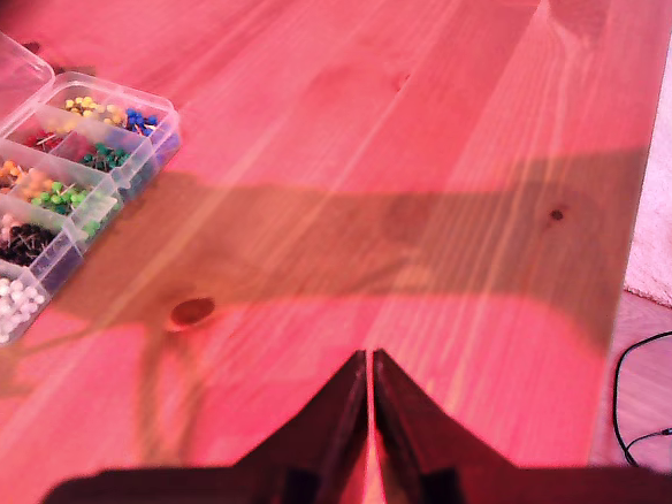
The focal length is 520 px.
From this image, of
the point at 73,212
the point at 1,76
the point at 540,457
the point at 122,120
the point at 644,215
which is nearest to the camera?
the point at 540,457

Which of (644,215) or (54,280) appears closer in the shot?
(54,280)

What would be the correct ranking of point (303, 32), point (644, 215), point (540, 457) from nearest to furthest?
point (540, 457)
point (303, 32)
point (644, 215)

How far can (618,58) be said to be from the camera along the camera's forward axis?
315mm

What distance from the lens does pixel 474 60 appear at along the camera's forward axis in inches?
12.10

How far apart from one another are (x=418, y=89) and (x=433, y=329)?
0.490 feet

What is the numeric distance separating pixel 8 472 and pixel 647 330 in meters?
1.133

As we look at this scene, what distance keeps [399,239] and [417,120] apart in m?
0.081

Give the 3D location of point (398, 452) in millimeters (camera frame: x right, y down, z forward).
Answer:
(11, 35, 90)

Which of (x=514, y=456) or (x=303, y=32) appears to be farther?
(x=303, y=32)

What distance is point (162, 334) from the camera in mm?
196

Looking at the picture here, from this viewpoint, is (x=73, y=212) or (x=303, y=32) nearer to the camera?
(x=73, y=212)

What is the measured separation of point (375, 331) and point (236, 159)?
0.110m

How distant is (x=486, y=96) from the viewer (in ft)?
0.944

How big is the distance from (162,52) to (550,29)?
23.8 cm

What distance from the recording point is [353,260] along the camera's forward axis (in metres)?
0.218

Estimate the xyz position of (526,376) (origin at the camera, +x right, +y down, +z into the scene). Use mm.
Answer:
(70, 46, 191)

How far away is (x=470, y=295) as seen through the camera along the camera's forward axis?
211 mm

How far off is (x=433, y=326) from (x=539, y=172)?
0.348 feet

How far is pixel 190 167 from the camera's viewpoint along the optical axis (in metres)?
0.246

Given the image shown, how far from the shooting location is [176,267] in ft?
0.700

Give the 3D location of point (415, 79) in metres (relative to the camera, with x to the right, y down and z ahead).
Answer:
(0.045, -0.097, 0.293)

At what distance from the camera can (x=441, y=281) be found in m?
0.214
